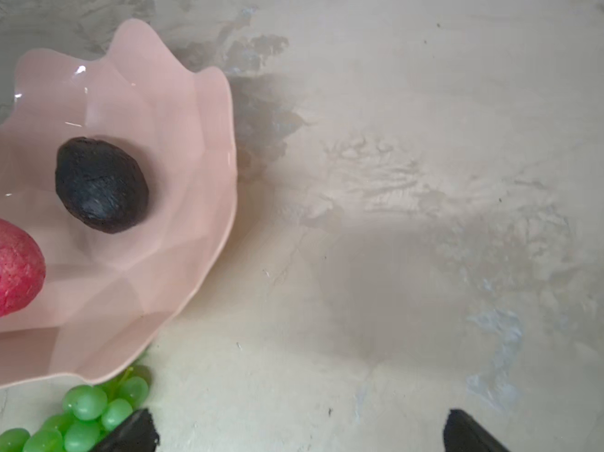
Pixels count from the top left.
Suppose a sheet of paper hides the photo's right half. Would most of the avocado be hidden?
No.
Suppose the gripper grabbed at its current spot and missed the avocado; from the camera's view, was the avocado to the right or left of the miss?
Left.
